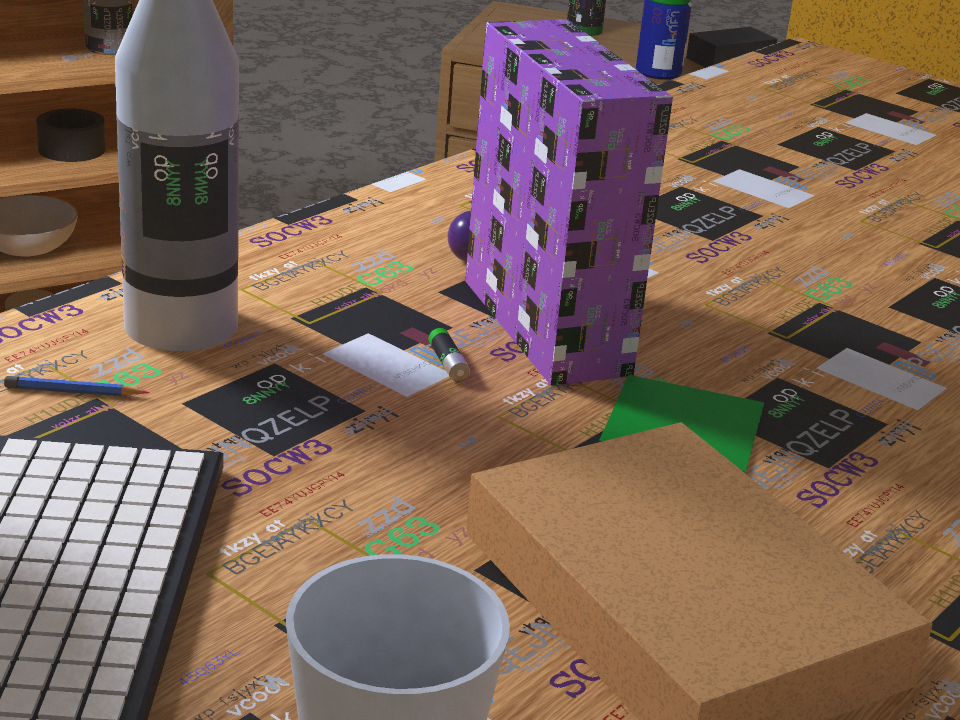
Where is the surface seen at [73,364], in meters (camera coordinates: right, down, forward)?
(-0.261, 0.003, 1.008)

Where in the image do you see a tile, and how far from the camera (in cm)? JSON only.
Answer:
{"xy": [690, 407], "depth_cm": 101.6}

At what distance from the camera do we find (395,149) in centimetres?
382.9

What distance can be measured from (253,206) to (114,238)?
978 mm

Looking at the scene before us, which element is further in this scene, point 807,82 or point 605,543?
point 807,82

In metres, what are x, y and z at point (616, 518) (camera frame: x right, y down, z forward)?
(0.072, 0.083, 0.827)

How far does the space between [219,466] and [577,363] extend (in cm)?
25.8

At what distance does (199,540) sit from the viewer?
0.840 meters

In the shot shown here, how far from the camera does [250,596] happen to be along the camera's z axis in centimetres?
81.1

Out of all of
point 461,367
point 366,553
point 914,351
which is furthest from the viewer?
point 914,351

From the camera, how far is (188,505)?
2.803 feet

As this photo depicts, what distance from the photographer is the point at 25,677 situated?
0.718 metres

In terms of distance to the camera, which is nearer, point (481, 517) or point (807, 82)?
point (481, 517)

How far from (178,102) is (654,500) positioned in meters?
0.377

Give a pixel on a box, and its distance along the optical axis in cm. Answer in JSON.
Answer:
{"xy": [565, 197], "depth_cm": 97.6}

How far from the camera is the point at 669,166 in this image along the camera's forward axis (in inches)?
55.20

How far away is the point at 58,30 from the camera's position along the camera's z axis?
241.4cm

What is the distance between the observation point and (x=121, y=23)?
2.311 metres

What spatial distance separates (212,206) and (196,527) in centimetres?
24.5
